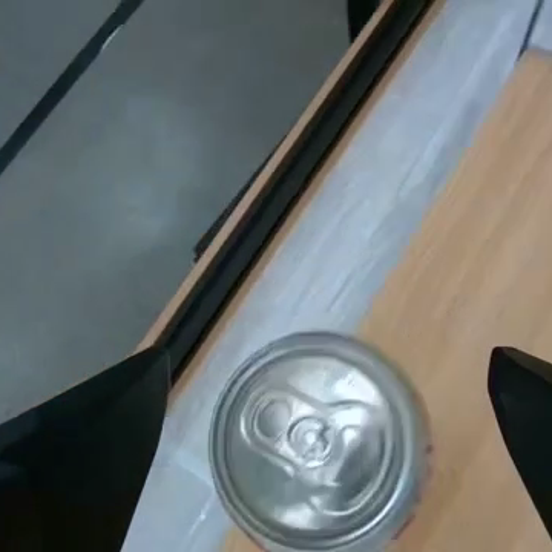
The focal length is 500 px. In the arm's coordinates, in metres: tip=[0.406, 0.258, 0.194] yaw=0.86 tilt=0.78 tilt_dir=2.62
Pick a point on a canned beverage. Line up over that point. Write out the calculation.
Canned beverage: at (316, 428)
Where the gripper would land: (333, 387)
Offset right in the picture ≈ -0.005 m
Offset up in the picture ≈ -0.010 m
Picture right, in the arm's axes = (cos(yaw), sin(yaw)) = (cos(0.86), sin(0.86)) = (0.652, 0.758)
Picture up, in the arm's axes = (-sin(yaw), cos(yaw)) = (-0.758, 0.652)
Move = offset right · picture right + offset up · picture up = -0.005 · (0.652, 0.758) + (-0.010) · (-0.758, 0.652) = (0.004, -0.010) m
Target = tip + move = (0.406, 0.258) + (0.004, -0.010) = (0.410, 0.248) m
Length of the move = √(0.004² + (-0.010)²) = 0.011 m
Lined up to begin with (within 0.02 m)? 0.011 < 0.02, so yes
